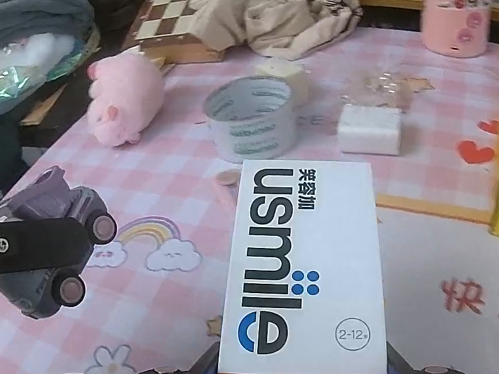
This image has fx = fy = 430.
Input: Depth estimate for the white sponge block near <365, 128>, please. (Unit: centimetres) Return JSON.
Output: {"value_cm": 34.0}
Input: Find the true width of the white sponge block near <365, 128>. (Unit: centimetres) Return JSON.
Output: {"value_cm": 5.1}
